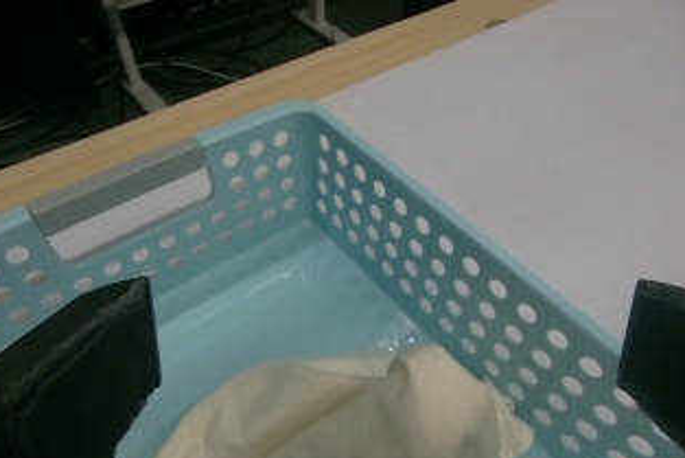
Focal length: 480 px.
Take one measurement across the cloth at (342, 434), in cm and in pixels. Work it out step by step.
Real size ≈ 14.9 cm
Edge pixels: (171, 434), (530, 434)
Size in the image = 530 - 171 = 359 px
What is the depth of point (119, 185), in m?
0.217
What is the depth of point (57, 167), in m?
0.373
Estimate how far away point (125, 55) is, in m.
1.452
